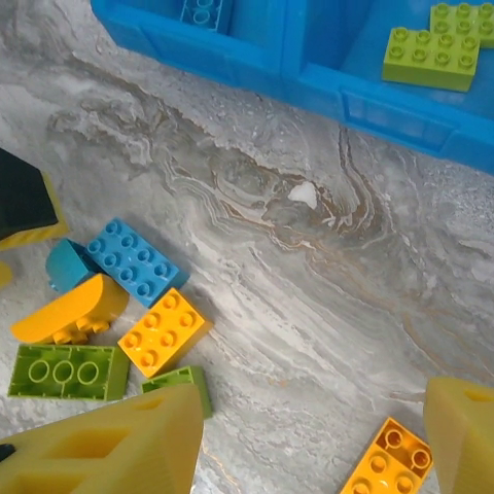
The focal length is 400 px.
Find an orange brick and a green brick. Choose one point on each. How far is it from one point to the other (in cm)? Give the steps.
Orange brick: pixel (173, 326), depth ~ 24.5 cm
Green brick: pixel (49, 371), depth ~ 24.3 cm
Offset across the image ~ 8.0 cm
Depth offset = 24.5 - 24.3 = 0.2 cm
Distance = sqrt(offset across the image**2 + depth offset**2) = sqrt(8.0**2 + 0.2**2) = 8.0 cm
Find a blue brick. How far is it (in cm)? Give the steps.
Pixel: (119, 251)
Edge pixels: (120, 283), (150, 246)
Size in the image = sqrt((150 - 120)**2 + (283 - 246)**2) = 48 px
Physical size ~ 3.0 cm
Depth = focal length * physical size / size in the image = 400 * 3.0 / 48 = 25.0 cm
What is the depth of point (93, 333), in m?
0.266
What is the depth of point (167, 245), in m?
0.283
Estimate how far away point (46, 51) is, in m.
0.351
